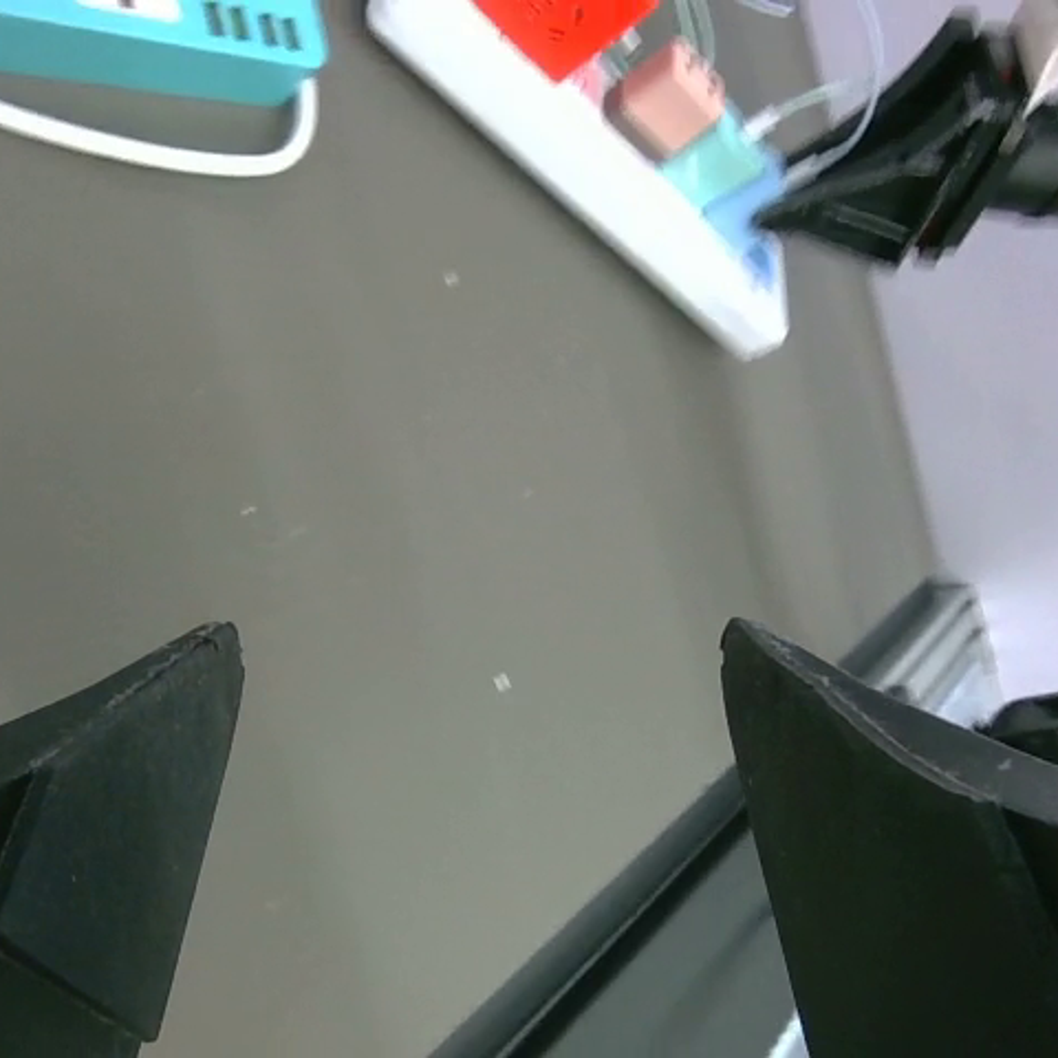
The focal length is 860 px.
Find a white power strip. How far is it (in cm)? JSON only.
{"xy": [541, 122], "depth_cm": 40.4}
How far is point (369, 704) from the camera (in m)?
0.338
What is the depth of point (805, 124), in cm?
70.5
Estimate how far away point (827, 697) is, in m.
0.105
